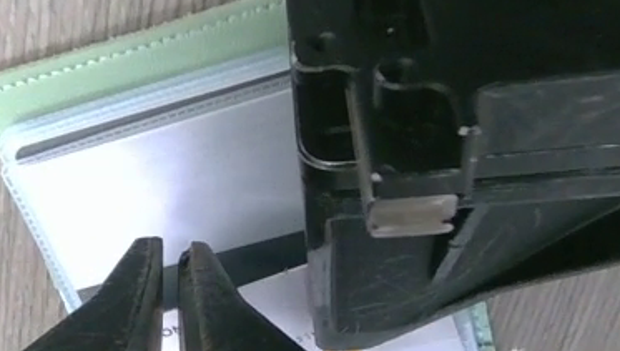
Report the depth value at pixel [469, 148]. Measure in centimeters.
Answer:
7.5 centimeters.
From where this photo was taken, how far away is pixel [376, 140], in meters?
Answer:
0.078 meters.
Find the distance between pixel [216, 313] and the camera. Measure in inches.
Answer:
3.9 inches.
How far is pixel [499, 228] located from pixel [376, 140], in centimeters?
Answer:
5.4 centimeters.
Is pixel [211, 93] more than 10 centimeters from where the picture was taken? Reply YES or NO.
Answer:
YES.
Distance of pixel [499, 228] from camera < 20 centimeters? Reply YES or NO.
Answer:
YES.
